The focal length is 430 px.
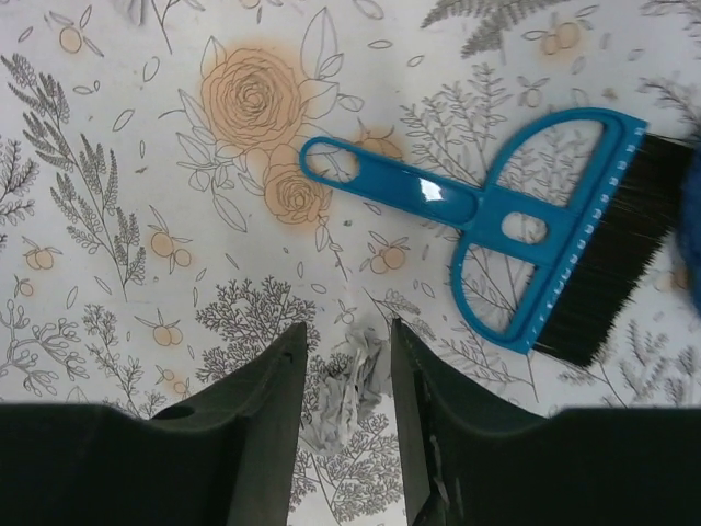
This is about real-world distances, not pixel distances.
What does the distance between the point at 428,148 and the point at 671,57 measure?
0.316 feet

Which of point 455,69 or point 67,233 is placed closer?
point 455,69

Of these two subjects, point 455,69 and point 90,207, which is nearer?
point 455,69

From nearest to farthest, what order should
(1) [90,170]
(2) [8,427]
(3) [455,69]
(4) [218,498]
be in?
(2) [8,427] < (4) [218,498] < (3) [455,69] < (1) [90,170]

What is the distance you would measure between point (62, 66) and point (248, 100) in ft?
0.255

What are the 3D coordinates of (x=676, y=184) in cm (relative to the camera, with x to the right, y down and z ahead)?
(13.2, -3.4, 17.3)

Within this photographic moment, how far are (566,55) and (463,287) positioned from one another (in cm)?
10.2

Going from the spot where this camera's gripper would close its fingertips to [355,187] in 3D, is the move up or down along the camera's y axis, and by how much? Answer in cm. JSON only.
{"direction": "up", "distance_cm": 5.3}

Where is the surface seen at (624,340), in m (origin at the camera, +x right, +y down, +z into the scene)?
(0.129, 0.034, 0.201)

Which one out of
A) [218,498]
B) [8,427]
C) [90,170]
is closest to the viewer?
[8,427]

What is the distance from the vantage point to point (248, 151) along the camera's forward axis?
0.598 ft

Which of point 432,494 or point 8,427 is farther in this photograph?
point 432,494

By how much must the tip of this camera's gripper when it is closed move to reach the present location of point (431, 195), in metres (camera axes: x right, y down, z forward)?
(0.035, -0.050, 0.033)

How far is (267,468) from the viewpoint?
8.1 cm

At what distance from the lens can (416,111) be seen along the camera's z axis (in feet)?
0.569

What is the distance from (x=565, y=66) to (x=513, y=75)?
0.066 feet

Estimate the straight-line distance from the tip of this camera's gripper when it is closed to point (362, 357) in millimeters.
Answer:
58

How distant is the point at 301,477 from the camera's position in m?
0.238

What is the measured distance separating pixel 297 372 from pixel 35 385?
192mm

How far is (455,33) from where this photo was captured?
0.163m

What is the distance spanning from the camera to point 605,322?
0.631 feet

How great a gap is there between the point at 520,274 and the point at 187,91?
163 millimetres

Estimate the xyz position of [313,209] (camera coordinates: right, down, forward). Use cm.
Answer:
(-1.6, -2.5, 18.9)

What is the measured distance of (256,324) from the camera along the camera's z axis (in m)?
0.209

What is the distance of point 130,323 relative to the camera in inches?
8.37

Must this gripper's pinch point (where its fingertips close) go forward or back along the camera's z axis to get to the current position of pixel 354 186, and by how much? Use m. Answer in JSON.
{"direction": "forward", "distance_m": 0.034}

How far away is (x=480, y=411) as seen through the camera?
0.227 ft
